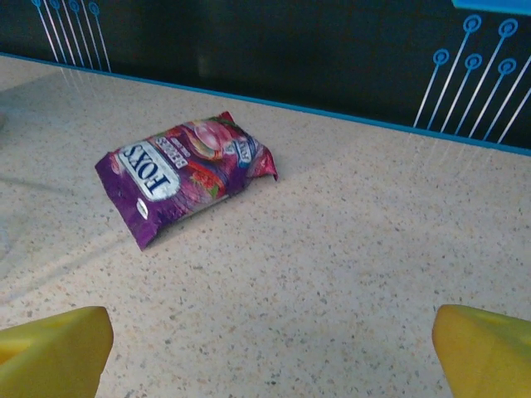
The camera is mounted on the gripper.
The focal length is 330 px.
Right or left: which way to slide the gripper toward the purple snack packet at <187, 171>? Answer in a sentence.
Compared with the jaws, the purple snack packet at <187, 171> is off to the left.

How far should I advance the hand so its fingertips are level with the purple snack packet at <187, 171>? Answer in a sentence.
Moving straight along its axis, the tool tip reaches the level of the purple snack packet at <187, 171> after 21 centimetres.

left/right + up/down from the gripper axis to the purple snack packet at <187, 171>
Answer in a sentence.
The alignment correction needed for the purple snack packet at <187, 171> in the gripper frame is 7 centimetres to the left and 3 centimetres down.

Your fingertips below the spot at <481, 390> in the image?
No.

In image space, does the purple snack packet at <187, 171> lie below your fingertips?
No.

